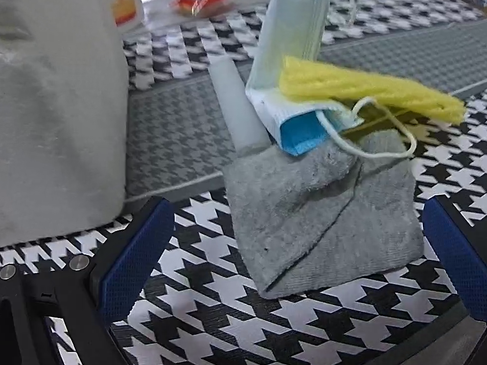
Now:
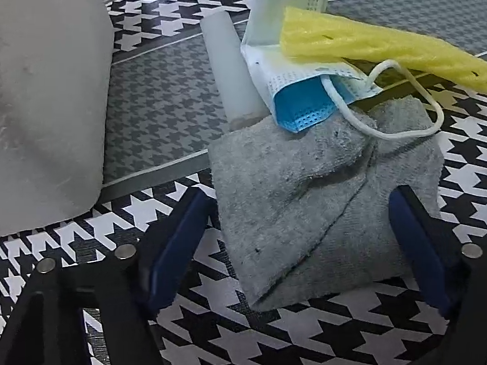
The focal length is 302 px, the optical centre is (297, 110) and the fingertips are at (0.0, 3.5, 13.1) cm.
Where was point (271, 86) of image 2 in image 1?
[277, 118]
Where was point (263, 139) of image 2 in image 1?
[270, 162]
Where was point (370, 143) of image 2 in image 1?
[356, 163]
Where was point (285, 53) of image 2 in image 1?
[285, 93]
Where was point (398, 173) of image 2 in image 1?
[381, 188]
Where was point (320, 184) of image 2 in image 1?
[316, 197]
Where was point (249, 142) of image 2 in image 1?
[259, 164]
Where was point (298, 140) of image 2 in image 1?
[299, 162]
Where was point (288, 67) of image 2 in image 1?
[288, 104]
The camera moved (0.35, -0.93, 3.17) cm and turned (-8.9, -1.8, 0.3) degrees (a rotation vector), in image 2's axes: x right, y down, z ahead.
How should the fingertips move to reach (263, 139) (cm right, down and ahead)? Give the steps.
In image 1: (270, 162)
Lens distortion: small
With the camera's turn undone = (270, 162) rotated by (8.9, 1.8, -0.3) degrees = (280, 115)
Disparity in y = 115 - 139 = -24 px
Pixels from centre = 115 - 110 = 5 px
Depth = (focal length * move down - pixels from centre * move ahead) / disparity = (302 * (-0.93) - 5 * 3.17) / (-24) = (-280.86 - 15.85) / (-24) = -296.71 / (-24) = 12.4 cm
Right of the camera = (x - centre x) * depth / focal length = (263 - 297) * 12.4 / 302 = -1.4 cm
Down from the camera = (y - centre y) * depth / focal length = (139 - 110) * 12.4 / 302 = 1.2 cm
Offset = (right, down, depth) - fingertips = (-1.4, 1.2, 12.4) - (0.0, 3.5, 13.1) = (-1.4, -2.3, -0.7) cm
Between the fingers? no
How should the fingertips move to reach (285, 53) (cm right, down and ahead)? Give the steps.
In image 1: (285, 93)
Lens distortion: small
With the camera's turn undone = (285, 93) rotated by (8.9, 1.8, -0.3) degrees = (294, 45)
Disparity in x = 294 - 285 = 9 px, too small to triangulate
Depth by eye ~ 12.9 cm
Right of the camera = (x - centre x) * depth / focal length = (285 - 297) * 12.9 / 302 = -0.5 cm
Down from the camera = (y - centre y) * depth / focal length = (53 - 110) * 12.9 / 302 = -2.4 cm
Offset = (right, down, depth) - fingertips = (-0.5, -2.4, 12.9) - (0.0, 3.5, 13.1) = (-0.5, -5.9, -0.2) cm
Between the fingers? no
